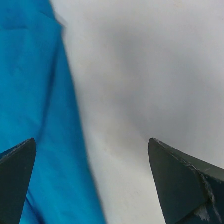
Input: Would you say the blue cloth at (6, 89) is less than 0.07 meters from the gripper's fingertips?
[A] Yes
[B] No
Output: B
